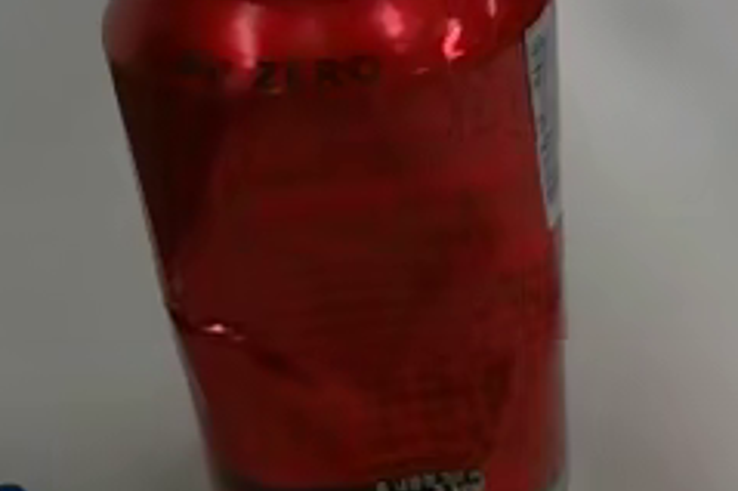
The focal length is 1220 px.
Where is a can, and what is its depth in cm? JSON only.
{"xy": [341, 118], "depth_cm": 15.6}
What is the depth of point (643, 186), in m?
0.331
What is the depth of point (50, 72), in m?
0.415
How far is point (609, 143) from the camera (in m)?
0.352
